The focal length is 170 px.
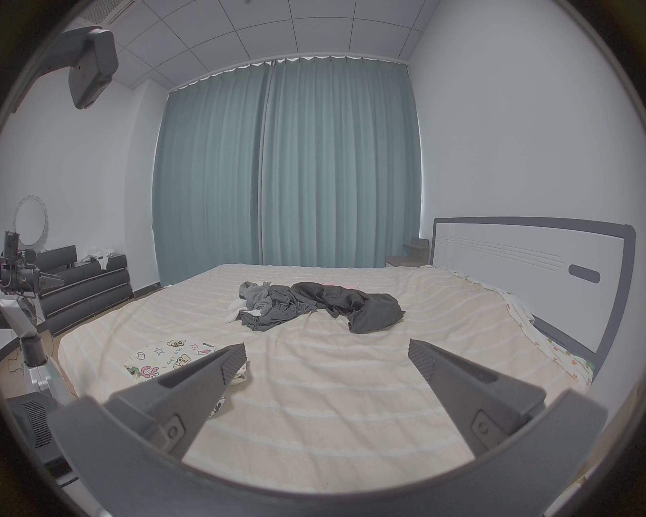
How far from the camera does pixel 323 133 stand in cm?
155.3

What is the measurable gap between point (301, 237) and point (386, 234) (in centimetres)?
88.0

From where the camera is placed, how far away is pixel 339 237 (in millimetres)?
1760

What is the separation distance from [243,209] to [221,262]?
661 mm

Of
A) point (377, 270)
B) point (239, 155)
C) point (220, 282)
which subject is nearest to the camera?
point (220, 282)

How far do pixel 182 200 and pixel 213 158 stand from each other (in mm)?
644

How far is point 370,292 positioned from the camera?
92.0 cm

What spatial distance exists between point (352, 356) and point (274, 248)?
1.51 meters

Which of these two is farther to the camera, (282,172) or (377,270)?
(282,172)

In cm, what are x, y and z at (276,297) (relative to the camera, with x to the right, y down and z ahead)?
(-18.0, 14.7, 65.3)

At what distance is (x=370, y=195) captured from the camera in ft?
5.48

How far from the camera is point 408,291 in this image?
2.833 ft

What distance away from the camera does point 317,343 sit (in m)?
0.51

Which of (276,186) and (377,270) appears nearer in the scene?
(377,270)

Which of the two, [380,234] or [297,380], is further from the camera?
[380,234]

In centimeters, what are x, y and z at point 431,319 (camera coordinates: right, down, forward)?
(42.6, 23.7, 59.7)

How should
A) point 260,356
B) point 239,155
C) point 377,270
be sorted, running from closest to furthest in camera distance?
point 260,356 → point 377,270 → point 239,155

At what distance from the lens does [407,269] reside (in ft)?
4.20

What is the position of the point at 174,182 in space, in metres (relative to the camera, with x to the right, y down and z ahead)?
(-1.854, -0.954, 1.657)

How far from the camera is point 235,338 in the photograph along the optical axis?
1.647 feet

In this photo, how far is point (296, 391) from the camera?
0.33m

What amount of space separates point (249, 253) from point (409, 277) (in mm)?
1563

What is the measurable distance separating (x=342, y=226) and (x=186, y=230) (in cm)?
185.9
